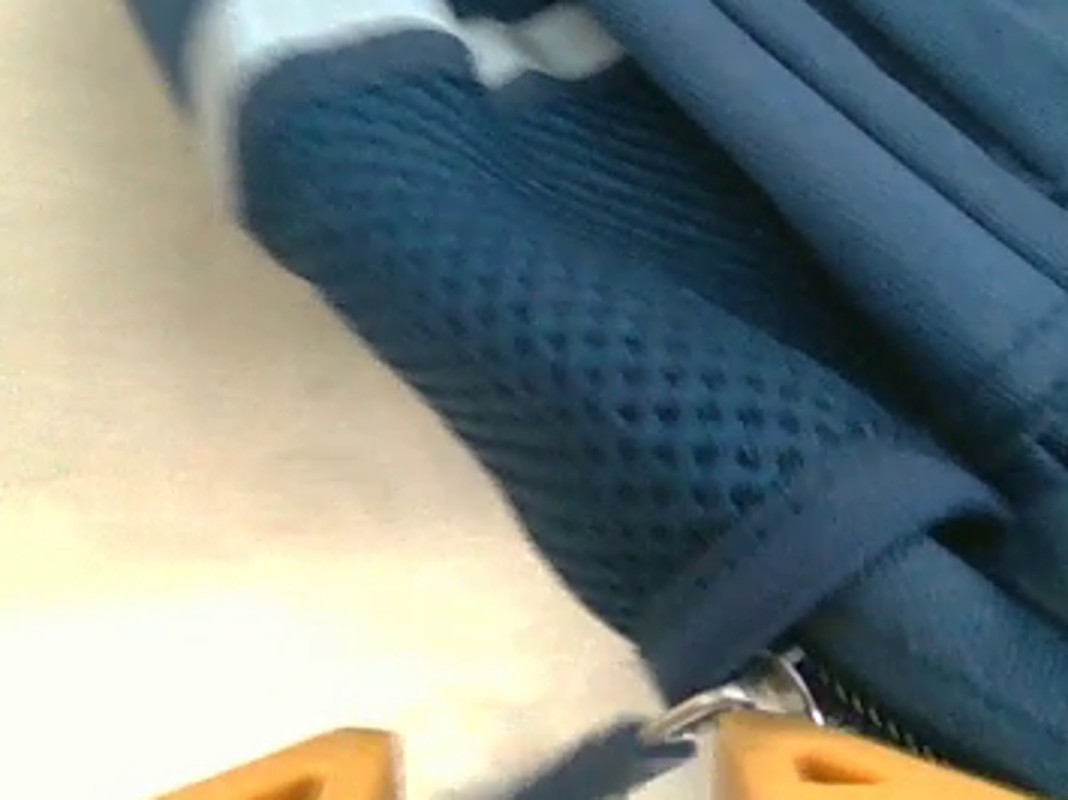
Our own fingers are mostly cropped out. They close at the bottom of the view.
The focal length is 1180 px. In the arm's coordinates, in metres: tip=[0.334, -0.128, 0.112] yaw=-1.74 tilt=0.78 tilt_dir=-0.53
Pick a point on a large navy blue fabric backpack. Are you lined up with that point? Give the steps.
Large navy blue fabric backpack: pixel (922, 347)
Spot straight below the gripper: (354, 724)
Error right in the image: about 0.054 m
Error up in the image: about 0.047 m
Image right, in the arm's axes = (cos(yaw), sin(yaw)) = (cos(-1.74), sin(-1.74)) = (-0.168, -0.986)
Image up, in the arm's axes = (-sin(yaw), cos(yaw)) = (0.986, -0.168)
Move = error right * image right + error up * image up = 0.054 * (-0.168, -0.986) + 0.047 * (0.986, -0.168) = (0.037, -0.061) m
Target = tip + move = (0.334, -0.128) + (0.037, -0.061) = (0.371, -0.189) m
Length of the move = sqrt(0.037^2 + (-0.061)^2) = 0.071 m
Lined up (within 0.02 m)? 0.071 >= 0.02, so no
